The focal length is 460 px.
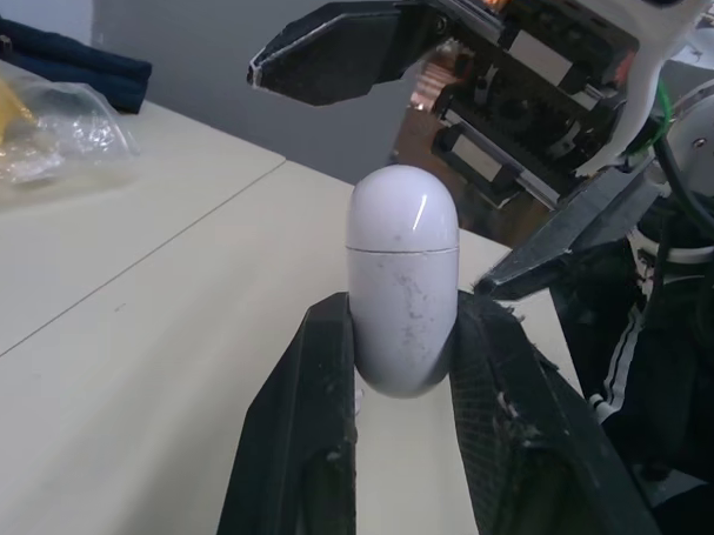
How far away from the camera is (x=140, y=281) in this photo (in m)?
0.321

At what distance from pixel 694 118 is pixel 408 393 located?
0.621ft

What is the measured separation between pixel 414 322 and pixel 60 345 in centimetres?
25.0

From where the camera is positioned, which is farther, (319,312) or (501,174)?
(501,174)

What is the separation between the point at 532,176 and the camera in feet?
0.478

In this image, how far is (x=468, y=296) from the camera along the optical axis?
87mm

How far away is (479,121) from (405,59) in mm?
31

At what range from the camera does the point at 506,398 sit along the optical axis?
6.3 cm

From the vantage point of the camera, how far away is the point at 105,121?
43.0 centimetres

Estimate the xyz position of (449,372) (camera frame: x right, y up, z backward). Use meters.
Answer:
(0.017, -0.019, -0.086)

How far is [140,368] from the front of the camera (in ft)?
0.845

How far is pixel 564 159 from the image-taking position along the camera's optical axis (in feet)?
0.461

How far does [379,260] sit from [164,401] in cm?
20.8

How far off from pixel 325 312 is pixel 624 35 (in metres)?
0.108

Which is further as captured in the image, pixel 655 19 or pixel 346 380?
pixel 655 19

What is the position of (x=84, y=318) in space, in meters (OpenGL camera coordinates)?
(-0.164, -0.030, -0.276)

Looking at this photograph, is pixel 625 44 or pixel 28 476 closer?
pixel 625 44

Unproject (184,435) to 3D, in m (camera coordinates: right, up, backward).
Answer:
(-0.086, -0.084, -0.229)

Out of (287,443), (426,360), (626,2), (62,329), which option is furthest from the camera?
(62,329)

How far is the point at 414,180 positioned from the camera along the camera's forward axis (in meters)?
0.081

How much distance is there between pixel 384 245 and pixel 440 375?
0.085ft

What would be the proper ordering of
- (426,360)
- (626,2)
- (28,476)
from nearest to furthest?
(426,360)
(626,2)
(28,476)

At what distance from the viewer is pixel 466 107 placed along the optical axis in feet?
0.483
